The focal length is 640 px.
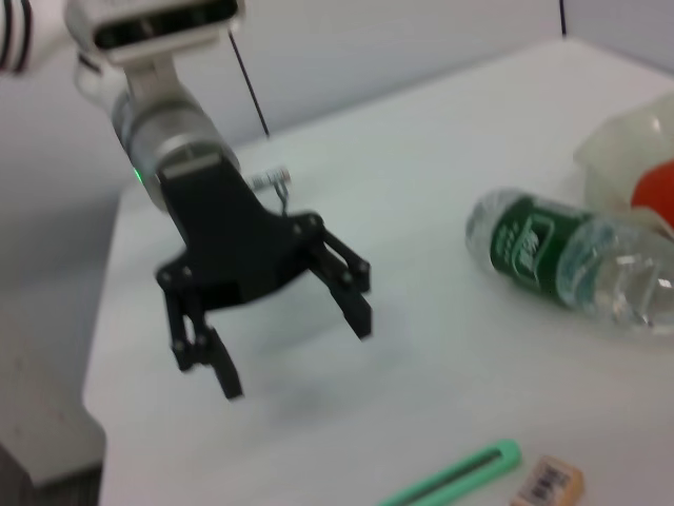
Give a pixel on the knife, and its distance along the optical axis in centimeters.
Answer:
[454, 480], 33.0 centimeters

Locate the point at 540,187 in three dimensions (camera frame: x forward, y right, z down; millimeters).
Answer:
(547, 168, -58)

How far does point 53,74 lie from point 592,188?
0.61m

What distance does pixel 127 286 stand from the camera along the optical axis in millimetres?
588

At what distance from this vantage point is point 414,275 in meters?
0.49

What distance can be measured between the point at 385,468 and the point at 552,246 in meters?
0.17

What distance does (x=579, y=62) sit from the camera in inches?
29.35

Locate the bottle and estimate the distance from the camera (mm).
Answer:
(573, 270), 381 mm

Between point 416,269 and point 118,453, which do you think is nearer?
point 118,453

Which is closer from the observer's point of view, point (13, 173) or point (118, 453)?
point (118, 453)

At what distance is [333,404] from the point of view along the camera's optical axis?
40.1cm

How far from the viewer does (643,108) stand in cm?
51.0

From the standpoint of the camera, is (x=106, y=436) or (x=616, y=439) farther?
(x=106, y=436)

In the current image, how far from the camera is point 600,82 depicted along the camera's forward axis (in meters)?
0.69

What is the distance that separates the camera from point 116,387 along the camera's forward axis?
18.49 inches

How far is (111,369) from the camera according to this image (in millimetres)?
490

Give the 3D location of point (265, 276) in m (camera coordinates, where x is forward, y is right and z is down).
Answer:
(0.310, -0.038, 0.011)

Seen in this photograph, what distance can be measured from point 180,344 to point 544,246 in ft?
0.74

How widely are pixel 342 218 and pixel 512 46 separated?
0.40m
